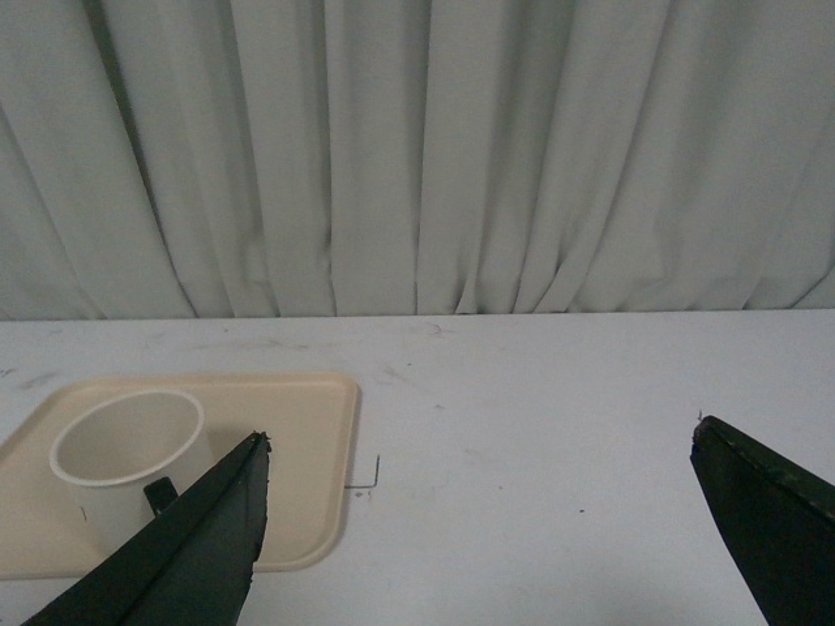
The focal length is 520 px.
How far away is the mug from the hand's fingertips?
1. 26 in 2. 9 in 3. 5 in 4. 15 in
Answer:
4. 15 in
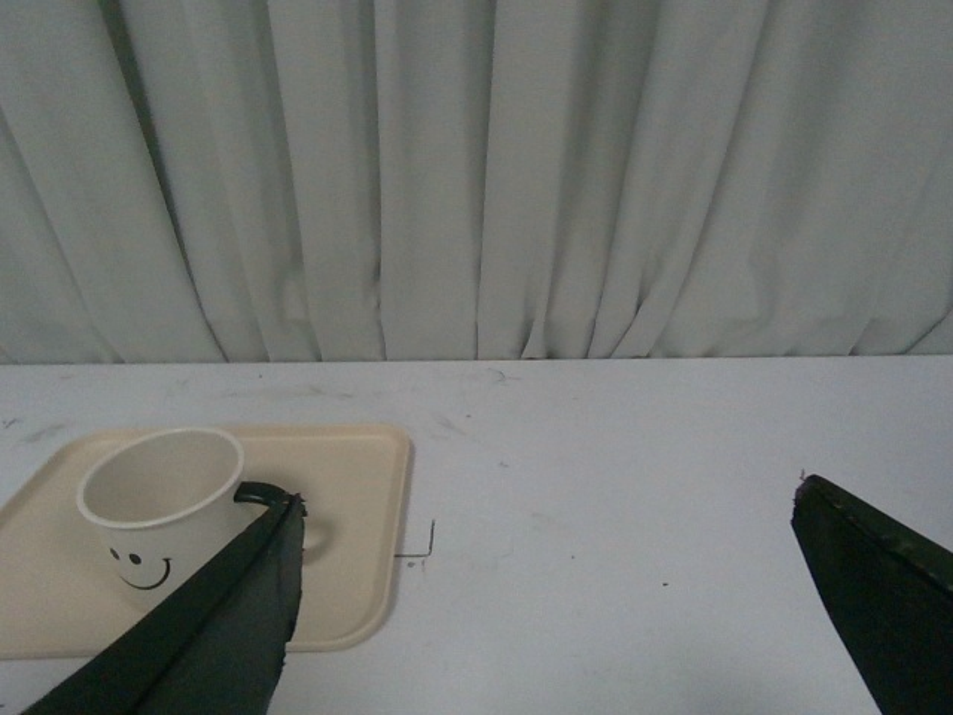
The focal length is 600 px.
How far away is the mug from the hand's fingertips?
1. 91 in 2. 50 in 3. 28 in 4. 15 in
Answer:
4. 15 in
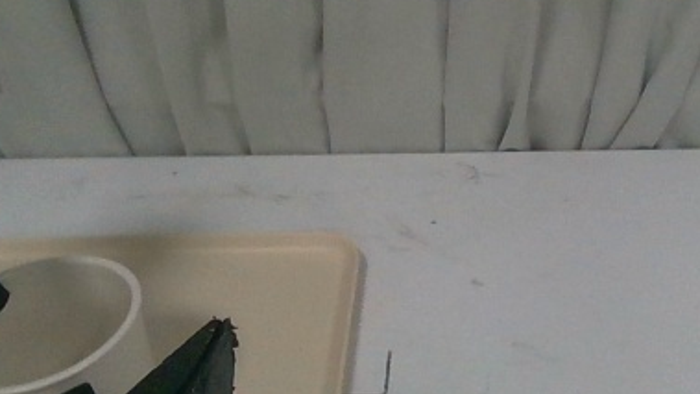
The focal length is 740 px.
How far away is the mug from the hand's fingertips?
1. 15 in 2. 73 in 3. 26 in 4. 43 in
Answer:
1. 15 in
